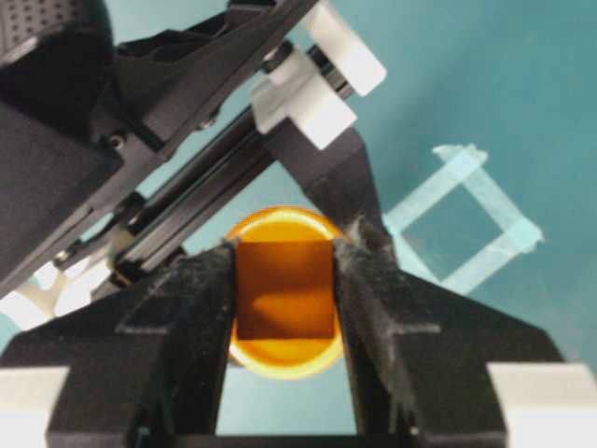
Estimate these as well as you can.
Could you figure out which of the pale blue tape square at <461, 218> and the spot at pixel <125, 222> is farther away?
Answer: the pale blue tape square at <461, 218>
Estimate the distance from the camera to the spot at pixel <514, 274>. A rough figure will do. Say it as you would aloud.
Answer: twenty-seven centimetres
Estimate depth: the spot at pixel <444, 125>. A rough figure will do. Say it as you would aloud.
Answer: twenty-eight centimetres
Quick one: depth of the spot at pixel <424, 268>? A rough figure will do. Say it as you would aloud.
Answer: twenty-eight centimetres
the depth at the spot at pixel <231, 248>? A rough figure will do. Say it as you would aloud.
Answer: fifteen centimetres
Depth of the spot at pixel <127, 295> from the viewer? A rough figure will do. Say it as you would aloud.
Answer: eleven centimetres
